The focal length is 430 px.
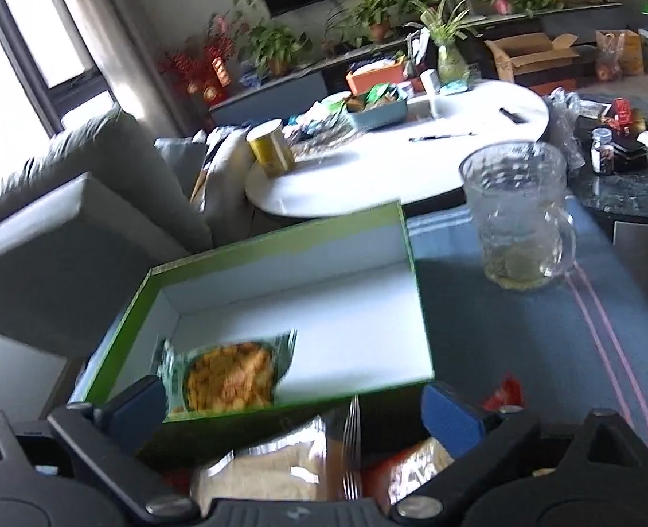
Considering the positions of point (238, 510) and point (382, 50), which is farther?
point (382, 50)

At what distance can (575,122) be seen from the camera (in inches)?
33.67

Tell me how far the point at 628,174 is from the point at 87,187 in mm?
958

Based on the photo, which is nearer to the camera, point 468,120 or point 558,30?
point 468,120

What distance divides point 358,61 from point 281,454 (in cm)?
230.3

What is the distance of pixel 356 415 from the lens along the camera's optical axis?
0.214 m

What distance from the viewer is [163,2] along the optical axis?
208.7 cm

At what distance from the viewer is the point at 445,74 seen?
1100 millimetres

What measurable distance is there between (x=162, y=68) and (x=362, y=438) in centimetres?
251.6

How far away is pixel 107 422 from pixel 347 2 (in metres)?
2.615

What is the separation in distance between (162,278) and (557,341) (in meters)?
0.382

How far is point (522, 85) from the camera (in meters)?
1.833

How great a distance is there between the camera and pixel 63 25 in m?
1.750

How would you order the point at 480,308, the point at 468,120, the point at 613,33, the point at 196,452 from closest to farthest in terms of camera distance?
the point at 196,452 < the point at 480,308 < the point at 468,120 < the point at 613,33

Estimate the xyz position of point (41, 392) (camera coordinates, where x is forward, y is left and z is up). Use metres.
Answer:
(1.148, 0.943, -0.429)

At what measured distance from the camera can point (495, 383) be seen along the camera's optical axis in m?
0.268

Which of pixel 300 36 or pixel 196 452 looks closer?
pixel 196 452

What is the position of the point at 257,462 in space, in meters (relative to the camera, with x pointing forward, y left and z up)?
(0.216, 0.036, -0.110)

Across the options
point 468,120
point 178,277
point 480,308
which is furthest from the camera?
point 468,120

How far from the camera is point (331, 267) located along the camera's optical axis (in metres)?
0.420

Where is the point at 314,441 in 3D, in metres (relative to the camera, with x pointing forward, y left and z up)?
(0.211, 0.004, -0.094)

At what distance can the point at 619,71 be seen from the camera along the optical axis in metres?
1.822

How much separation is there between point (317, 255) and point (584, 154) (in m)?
0.709
